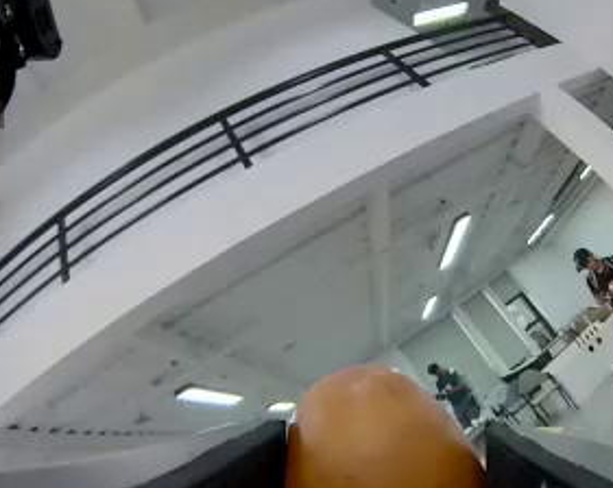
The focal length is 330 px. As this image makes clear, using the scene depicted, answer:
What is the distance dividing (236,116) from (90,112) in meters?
1.713

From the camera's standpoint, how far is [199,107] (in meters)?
2.764

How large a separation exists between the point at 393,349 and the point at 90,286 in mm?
4930

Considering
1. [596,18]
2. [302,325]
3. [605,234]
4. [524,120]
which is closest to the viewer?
[596,18]

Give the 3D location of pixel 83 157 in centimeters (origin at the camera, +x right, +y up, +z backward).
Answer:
(-198.9, 76.7, -274.7)

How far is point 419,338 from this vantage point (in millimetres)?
5484

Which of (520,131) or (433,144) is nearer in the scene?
(433,144)

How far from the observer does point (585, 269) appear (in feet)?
7.190

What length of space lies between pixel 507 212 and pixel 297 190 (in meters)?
3.684

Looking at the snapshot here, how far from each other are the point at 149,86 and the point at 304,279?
7.834 ft

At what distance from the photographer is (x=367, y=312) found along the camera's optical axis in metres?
4.149

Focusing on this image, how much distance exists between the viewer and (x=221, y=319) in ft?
8.694

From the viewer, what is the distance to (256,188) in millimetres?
1878

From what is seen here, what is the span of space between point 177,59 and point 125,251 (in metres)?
2.262

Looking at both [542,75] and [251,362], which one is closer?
[542,75]

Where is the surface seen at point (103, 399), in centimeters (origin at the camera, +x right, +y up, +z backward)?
(-182.1, -130.6, -258.6)

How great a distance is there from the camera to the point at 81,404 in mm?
2485

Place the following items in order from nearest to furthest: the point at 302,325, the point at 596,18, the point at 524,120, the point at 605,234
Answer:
the point at 596,18, the point at 524,120, the point at 302,325, the point at 605,234

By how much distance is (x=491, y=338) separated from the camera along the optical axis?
5.105 metres

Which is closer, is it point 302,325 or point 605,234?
point 302,325

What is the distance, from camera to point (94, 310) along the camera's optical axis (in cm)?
175.8

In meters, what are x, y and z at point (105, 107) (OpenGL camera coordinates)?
(-1.976, 1.314, -2.989)

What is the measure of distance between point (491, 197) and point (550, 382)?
257.2 cm
